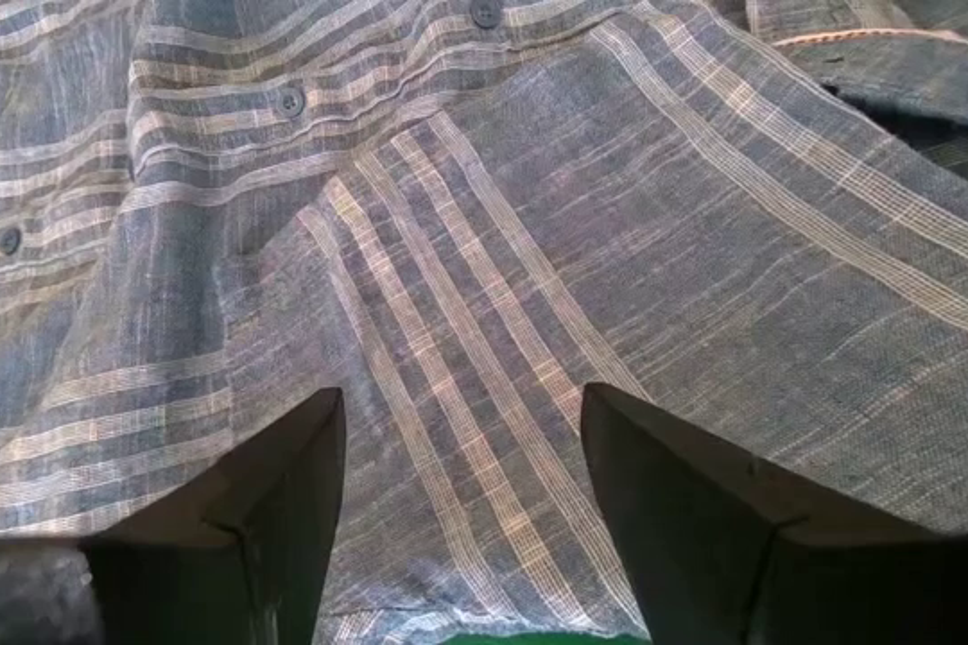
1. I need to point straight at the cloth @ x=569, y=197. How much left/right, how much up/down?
Lining the jaws up with the cloth @ x=569, y=197 requires a translation of 0.046 metres to the right and 0.026 metres up.
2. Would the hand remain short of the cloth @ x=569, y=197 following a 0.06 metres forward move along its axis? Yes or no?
yes
